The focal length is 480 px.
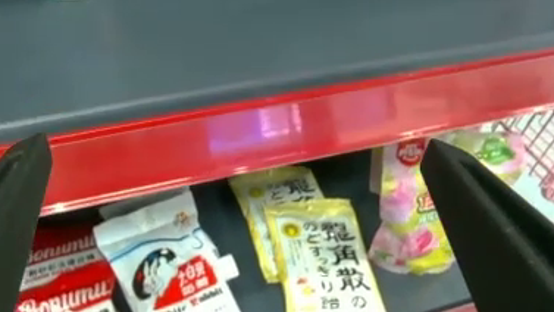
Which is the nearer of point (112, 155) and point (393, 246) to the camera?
point (112, 155)

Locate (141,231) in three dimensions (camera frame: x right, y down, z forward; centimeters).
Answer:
(-17.9, 10.0, 61.6)

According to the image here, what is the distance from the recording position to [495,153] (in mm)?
617

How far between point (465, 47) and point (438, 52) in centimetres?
1.9

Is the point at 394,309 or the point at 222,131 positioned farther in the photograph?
the point at 394,309

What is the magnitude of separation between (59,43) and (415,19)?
0.744 feet

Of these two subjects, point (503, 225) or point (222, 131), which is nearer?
point (503, 225)

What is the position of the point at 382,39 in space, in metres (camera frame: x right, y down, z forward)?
(0.063, -0.071, 0.310)

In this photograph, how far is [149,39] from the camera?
29.4cm

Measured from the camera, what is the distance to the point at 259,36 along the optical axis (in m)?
0.301

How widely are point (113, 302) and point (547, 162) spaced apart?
587 mm

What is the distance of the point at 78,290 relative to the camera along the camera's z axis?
0.550 m

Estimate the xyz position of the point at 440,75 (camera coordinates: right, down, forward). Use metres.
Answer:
(0.094, -0.046, 0.302)

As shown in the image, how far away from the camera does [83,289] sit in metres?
0.552

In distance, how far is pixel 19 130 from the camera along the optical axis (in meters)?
0.226

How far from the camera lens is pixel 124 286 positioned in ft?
1.871

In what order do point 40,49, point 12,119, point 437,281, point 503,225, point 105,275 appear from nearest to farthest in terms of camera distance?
point 503,225
point 12,119
point 40,49
point 105,275
point 437,281

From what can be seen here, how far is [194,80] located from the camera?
26.2 cm

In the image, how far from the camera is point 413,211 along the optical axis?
2.043ft

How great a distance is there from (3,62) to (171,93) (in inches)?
4.27

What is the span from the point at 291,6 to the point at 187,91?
4.67 inches

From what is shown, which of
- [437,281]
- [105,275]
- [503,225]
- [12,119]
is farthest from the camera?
[437,281]

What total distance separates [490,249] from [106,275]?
0.544 metres
